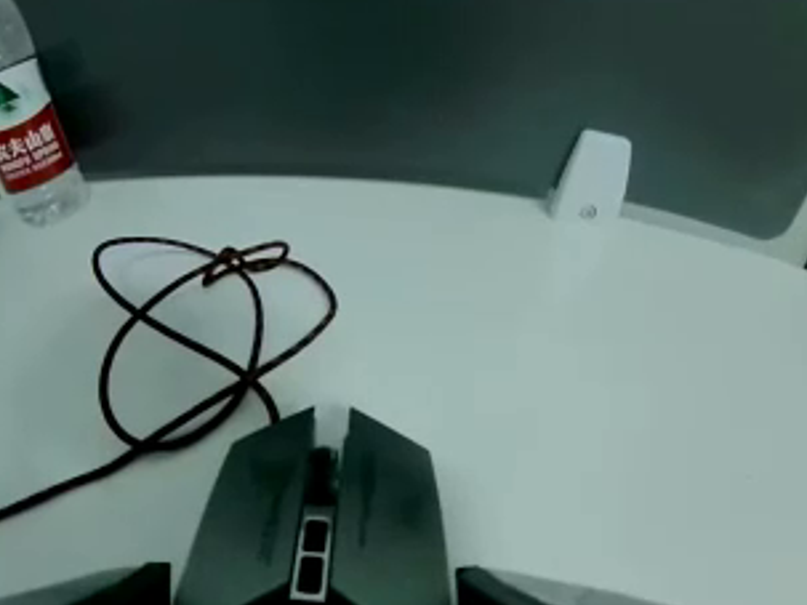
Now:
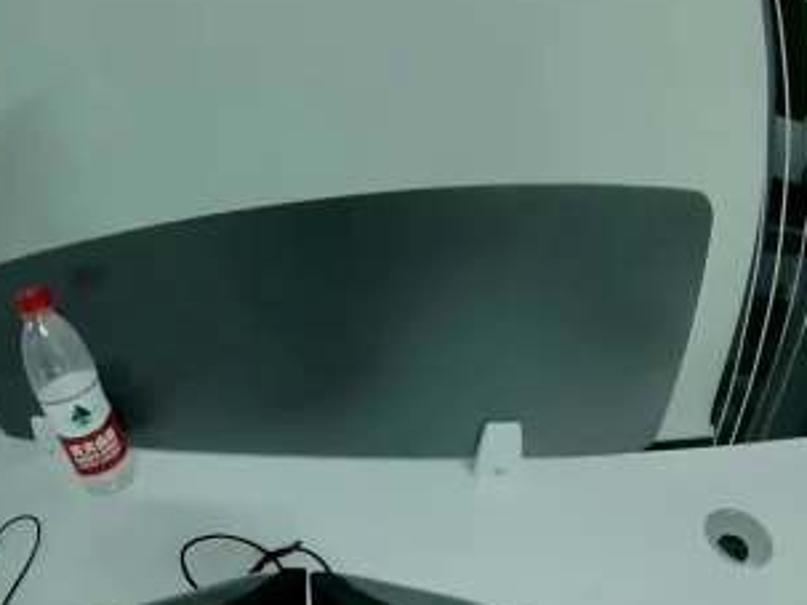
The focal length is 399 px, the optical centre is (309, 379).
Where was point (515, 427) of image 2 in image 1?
[622, 146]
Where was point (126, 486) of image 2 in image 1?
[71, 212]
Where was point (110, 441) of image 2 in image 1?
[46, 141]
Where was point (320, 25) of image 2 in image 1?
out of view
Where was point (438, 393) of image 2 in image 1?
[521, 70]
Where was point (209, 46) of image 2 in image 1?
out of view
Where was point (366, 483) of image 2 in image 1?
[396, 208]
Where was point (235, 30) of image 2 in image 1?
out of view
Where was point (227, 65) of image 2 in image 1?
out of view
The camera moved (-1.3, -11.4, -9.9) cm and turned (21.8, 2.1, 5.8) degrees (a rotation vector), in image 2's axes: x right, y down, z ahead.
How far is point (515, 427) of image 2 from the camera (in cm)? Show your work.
Match in image 1: (622, 146)
Lens distortion: too large to triangulate
Depth by eye ≈ 32.5 cm
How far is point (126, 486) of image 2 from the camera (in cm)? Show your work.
Match in image 1: (71, 212)
Lens distortion: too large to triangulate
Depth by eye ≈ 39.7 cm
